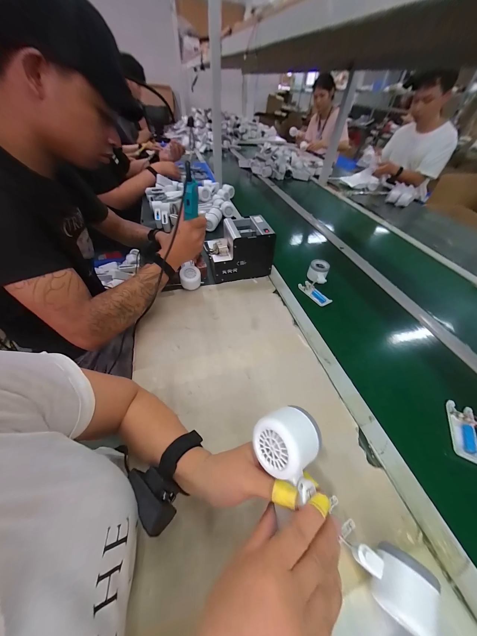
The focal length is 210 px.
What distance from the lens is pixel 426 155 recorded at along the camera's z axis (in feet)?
3.835

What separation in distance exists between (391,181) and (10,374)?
70.23 inches

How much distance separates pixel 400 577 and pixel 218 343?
413mm

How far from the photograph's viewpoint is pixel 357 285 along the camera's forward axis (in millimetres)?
791

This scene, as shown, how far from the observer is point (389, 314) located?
711mm

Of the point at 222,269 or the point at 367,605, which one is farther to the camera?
the point at 222,269

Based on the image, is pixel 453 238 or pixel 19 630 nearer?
pixel 19 630

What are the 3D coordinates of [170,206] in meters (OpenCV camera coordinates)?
(-0.280, -0.456, 0.864)

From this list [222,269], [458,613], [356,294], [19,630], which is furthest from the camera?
[356,294]

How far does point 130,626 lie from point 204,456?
200 millimetres

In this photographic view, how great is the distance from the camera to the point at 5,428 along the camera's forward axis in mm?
167

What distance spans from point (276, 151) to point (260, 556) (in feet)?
5.755

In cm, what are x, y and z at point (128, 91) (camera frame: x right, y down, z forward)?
(-18.8, -38.6, 36.0)

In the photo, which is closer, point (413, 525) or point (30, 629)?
point (30, 629)

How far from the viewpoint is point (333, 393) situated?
0.427m

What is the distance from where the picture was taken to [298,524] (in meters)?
0.191

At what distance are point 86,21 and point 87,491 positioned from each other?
581 mm

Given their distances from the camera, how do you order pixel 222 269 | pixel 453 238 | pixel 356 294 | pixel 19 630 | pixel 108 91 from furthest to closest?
pixel 453 238, pixel 356 294, pixel 222 269, pixel 108 91, pixel 19 630

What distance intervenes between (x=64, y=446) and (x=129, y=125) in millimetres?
1929

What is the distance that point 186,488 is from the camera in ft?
0.859

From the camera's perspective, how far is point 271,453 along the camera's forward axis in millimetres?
217

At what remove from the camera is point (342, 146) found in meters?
1.567

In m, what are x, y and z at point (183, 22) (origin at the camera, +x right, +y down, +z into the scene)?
(-0.327, -1.744, 1.247)
